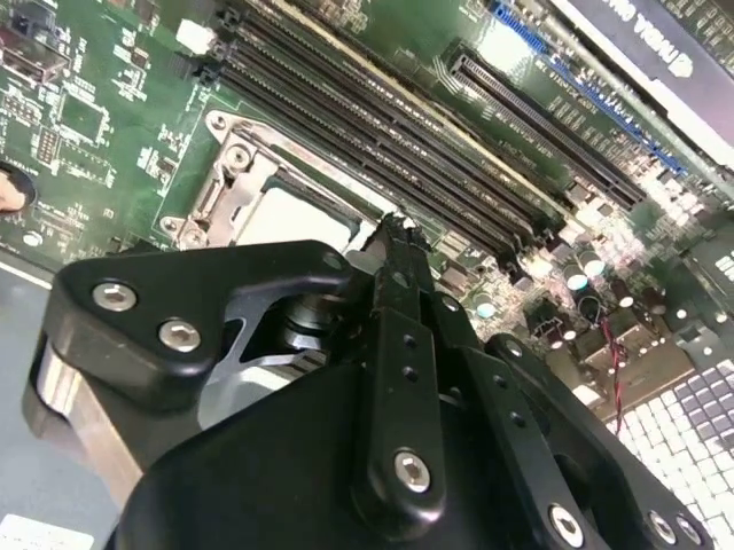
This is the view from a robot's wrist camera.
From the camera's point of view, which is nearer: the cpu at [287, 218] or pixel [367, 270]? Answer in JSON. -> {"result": "pixel [367, 270]"}
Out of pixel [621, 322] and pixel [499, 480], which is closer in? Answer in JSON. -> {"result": "pixel [499, 480]"}
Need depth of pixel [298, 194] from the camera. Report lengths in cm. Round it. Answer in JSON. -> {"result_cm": 18}
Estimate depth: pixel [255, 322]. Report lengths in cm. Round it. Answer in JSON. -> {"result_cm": 10}
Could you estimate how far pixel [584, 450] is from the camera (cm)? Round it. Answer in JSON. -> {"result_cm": 9}
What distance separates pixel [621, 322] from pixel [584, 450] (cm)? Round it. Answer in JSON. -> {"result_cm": 14}
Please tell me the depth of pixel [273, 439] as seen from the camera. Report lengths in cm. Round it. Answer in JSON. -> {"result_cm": 7}
